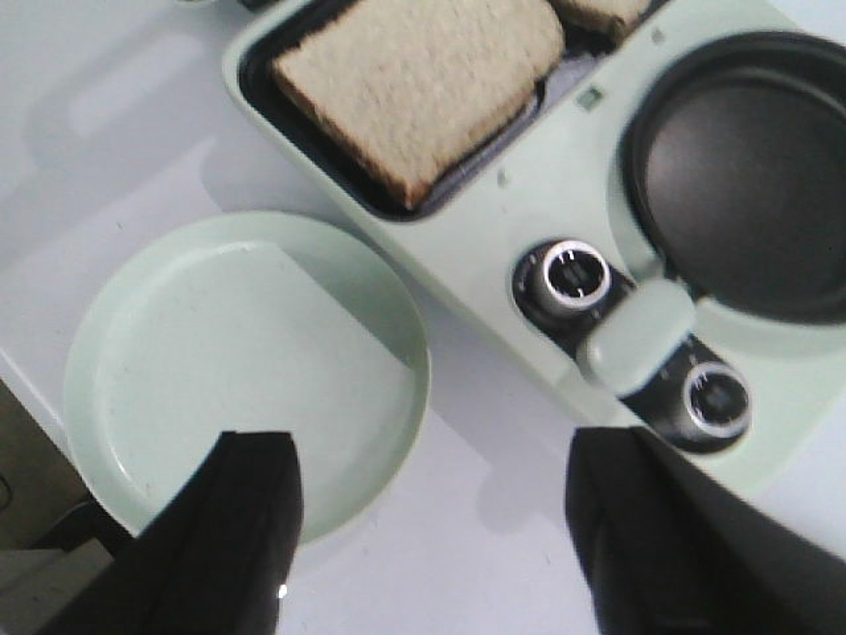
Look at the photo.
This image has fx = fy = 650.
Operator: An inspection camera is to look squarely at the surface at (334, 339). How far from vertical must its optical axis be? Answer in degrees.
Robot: 2
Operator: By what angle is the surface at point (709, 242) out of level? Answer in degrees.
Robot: 16
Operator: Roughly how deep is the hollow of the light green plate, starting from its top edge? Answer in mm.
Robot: 15
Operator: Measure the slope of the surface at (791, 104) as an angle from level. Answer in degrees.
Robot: 6
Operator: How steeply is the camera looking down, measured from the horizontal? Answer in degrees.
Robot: 75
